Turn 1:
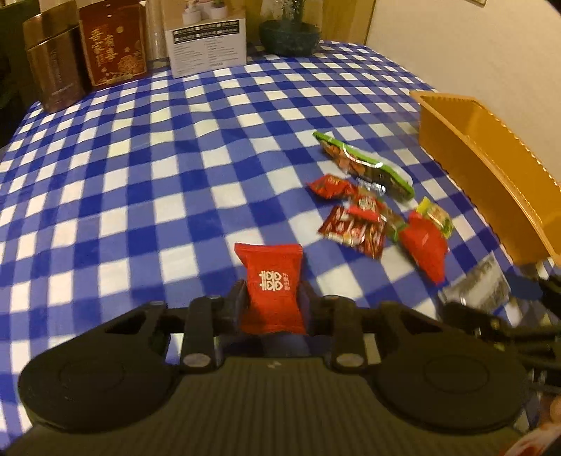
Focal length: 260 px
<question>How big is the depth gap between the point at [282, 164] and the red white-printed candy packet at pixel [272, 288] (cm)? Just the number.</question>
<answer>11.1</answer>
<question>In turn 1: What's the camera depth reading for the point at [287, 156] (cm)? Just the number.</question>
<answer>26.2</answer>
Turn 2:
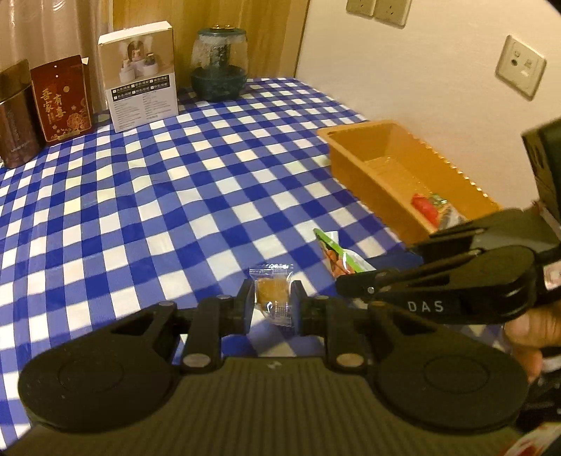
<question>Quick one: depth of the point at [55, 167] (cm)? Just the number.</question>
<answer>32.3</answer>
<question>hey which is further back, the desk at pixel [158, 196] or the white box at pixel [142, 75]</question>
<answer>white box</answer>
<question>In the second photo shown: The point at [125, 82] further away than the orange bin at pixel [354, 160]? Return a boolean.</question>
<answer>True</answer>
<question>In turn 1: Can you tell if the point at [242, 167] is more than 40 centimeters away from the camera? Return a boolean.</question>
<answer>False</answer>
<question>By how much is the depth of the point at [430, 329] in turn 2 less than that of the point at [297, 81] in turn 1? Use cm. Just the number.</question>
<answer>30.7</answer>
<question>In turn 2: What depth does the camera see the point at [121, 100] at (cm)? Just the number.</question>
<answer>37.1</answer>
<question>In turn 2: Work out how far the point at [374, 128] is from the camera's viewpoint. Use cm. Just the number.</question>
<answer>40.1</answer>
